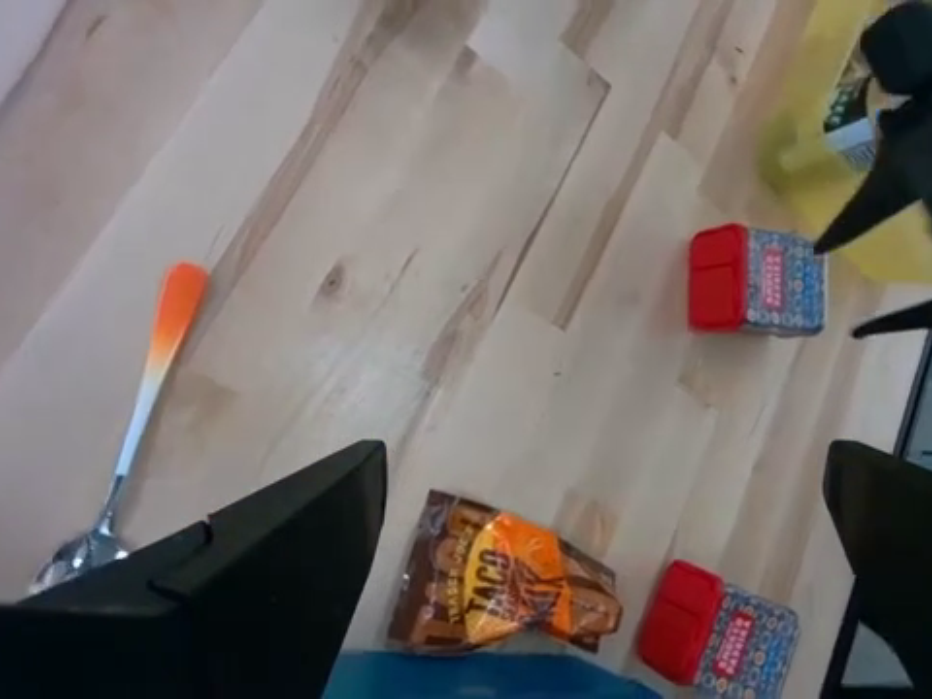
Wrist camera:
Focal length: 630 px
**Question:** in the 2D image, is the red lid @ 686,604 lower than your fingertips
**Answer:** yes

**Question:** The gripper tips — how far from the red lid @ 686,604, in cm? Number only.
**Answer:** 30.4

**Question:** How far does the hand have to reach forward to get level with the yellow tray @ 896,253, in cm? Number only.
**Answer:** 36.4

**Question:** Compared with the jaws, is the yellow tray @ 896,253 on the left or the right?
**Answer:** right

